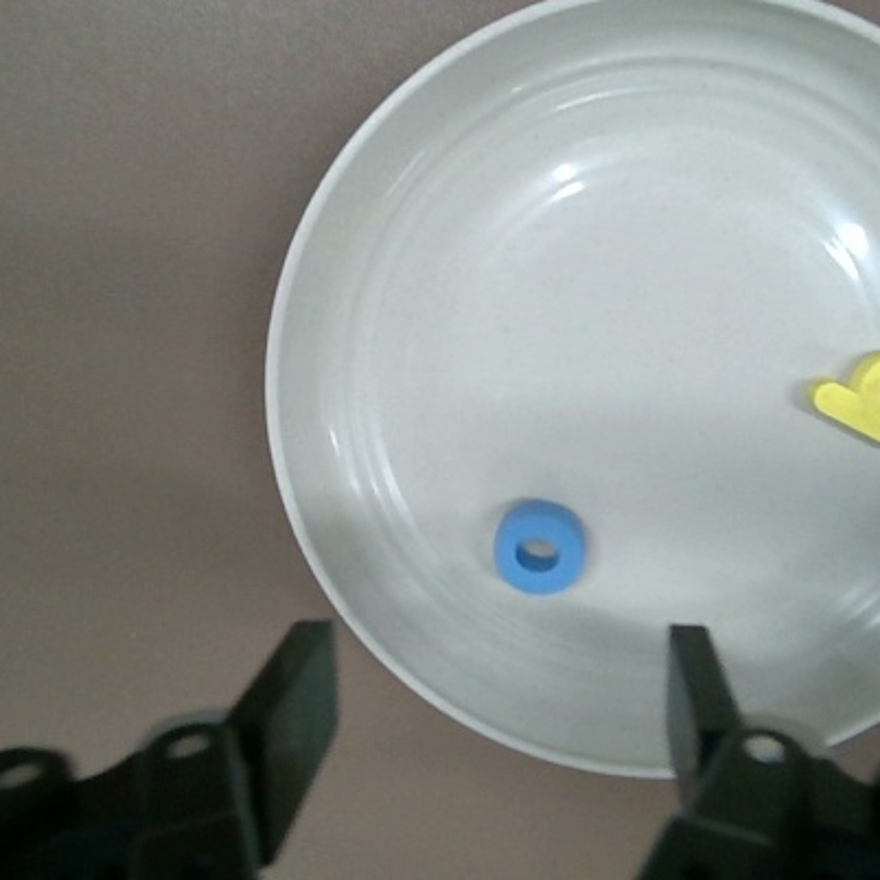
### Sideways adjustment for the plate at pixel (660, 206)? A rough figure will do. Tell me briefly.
Something like 4 cm to the right.

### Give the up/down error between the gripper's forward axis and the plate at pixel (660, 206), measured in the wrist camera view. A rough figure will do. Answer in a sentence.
Jog 9 cm up.

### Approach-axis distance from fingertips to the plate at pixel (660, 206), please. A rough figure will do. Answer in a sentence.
The plate at pixel (660, 206) is 7 cm ahead.

